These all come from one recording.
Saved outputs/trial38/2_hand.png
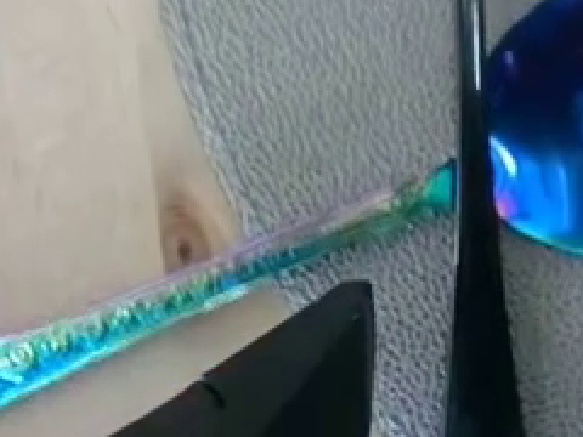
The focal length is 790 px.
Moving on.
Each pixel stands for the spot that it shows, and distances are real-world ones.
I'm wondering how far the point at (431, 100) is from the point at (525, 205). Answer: approx. 2.6 centimetres
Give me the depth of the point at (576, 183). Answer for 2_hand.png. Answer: approx. 10.4 centimetres
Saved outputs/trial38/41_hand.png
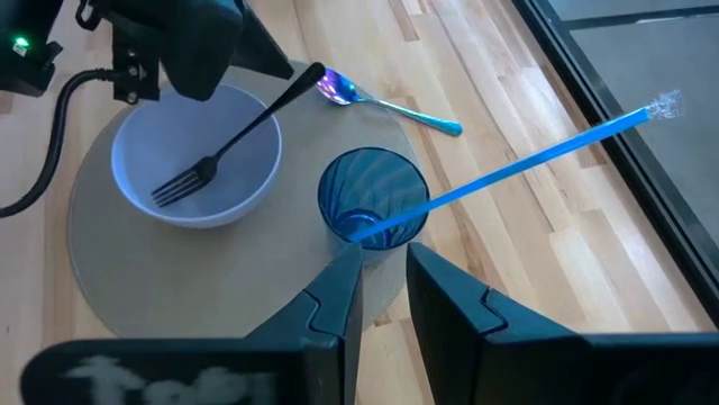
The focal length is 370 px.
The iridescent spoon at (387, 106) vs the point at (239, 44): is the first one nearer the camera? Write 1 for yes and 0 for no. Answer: 0
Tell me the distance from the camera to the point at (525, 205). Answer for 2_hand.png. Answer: approx. 11.1 centimetres
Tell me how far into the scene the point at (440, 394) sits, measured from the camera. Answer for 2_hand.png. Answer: approx. 12.7 centimetres
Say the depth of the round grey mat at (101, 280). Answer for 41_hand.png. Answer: approx. 34.3 centimetres
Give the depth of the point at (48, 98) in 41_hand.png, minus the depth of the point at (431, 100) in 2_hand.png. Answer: 29.6 centimetres
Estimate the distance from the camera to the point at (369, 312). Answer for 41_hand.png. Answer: approx. 35.8 centimetres
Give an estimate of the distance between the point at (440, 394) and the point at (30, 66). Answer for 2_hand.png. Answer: approx. 8.7 centimetres
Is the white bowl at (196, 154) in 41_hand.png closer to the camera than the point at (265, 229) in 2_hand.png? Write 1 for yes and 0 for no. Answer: 0
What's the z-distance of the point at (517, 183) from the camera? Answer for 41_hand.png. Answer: approx. 43.9 centimetres
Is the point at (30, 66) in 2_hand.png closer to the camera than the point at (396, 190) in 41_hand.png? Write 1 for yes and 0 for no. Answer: 1
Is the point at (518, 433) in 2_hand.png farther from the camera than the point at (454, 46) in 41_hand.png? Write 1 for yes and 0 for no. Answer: 0
